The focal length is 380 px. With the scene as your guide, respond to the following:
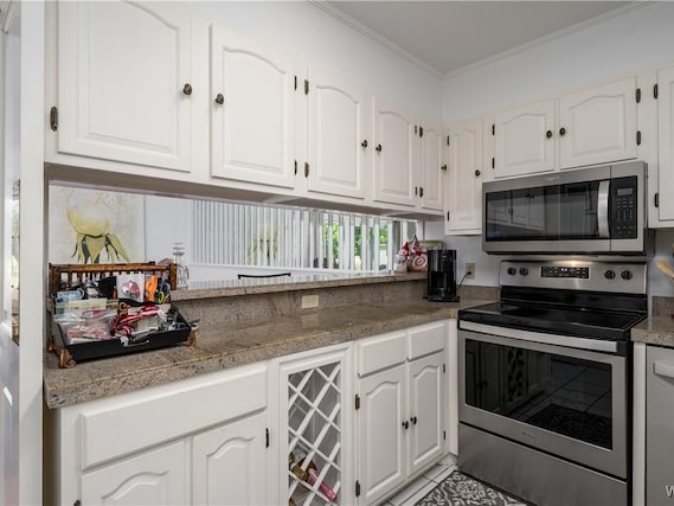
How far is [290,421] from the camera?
1.45m

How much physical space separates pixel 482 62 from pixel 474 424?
226 cm

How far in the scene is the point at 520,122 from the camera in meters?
2.18

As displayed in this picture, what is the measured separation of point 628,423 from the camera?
1525 millimetres

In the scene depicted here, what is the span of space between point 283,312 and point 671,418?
1.67 meters

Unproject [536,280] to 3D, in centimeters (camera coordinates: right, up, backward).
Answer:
(120, -16, -226)

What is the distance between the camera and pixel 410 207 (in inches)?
90.3

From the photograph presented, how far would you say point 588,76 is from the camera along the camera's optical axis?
84.8 inches

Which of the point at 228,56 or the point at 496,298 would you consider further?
the point at 496,298

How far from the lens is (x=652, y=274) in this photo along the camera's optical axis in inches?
76.8

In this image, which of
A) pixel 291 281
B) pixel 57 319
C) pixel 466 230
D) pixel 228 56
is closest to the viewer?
pixel 57 319

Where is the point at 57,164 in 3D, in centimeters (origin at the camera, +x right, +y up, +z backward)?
(-83, 26, -113)

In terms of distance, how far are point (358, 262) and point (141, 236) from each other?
2995 millimetres

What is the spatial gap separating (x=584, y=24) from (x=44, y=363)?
293 centimetres

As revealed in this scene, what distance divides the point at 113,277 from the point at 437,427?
66.2 inches

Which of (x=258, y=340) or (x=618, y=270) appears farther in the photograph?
(x=618, y=270)

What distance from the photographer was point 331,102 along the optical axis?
1.87 meters

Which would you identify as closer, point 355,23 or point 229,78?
point 229,78

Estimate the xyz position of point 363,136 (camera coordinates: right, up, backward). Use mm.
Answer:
(140, 621, -2020)

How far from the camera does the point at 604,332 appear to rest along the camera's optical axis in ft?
5.12

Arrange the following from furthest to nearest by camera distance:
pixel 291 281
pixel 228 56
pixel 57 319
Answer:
pixel 291 281
pixel 228 56
pixel 57 319

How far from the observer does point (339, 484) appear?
59.8 inches

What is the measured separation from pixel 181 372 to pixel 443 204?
1.97m
